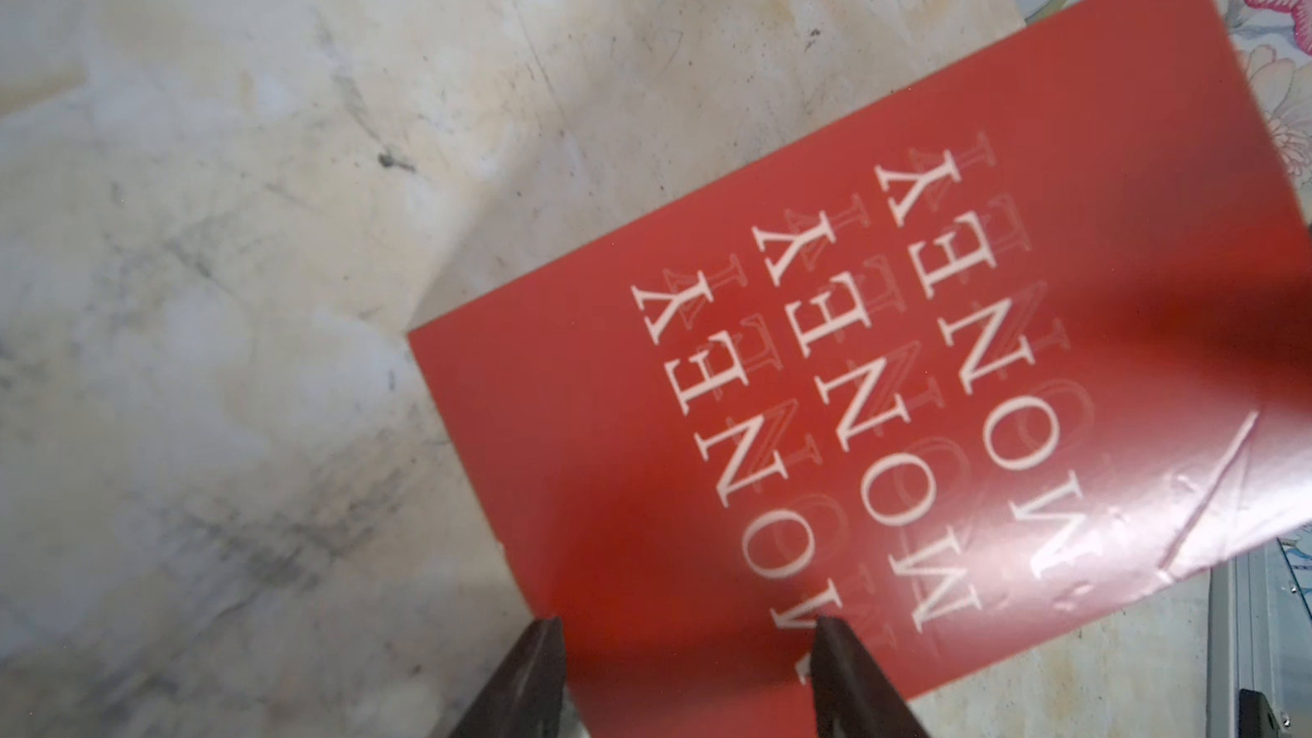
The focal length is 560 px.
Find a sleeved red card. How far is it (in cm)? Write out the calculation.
Location: (933, 387)
Edges: (516, 577), (1299, 212)
Span in the image = √((1299 − 516)² + (577 − 212)²) = 864 px
True span ≈ 14.1 cm
Depth = focal length × true span ÷ span in the image = 560 × 14.1 ÷ 864 = 9.1 cm
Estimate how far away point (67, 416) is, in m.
0.070
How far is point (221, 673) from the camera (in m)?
0.074
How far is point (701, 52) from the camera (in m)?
0.156
